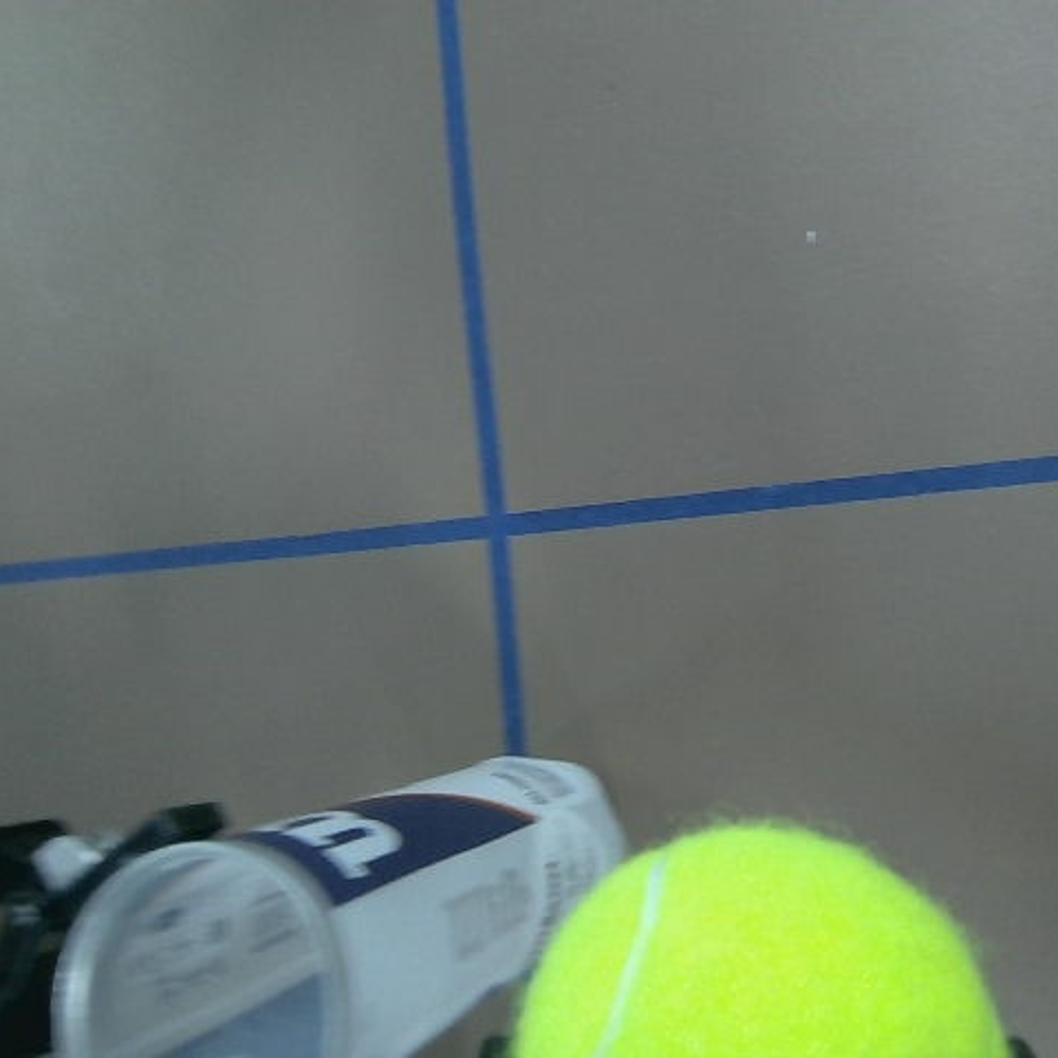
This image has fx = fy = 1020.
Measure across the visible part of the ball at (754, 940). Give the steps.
True span ≈ 5.6 cm
Opposite edges: (554, 940), (964, 940)
Span in the image = 964 − 554 = 410 px
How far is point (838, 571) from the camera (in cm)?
41.8
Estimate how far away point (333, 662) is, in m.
0.497
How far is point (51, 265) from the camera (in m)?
0.541
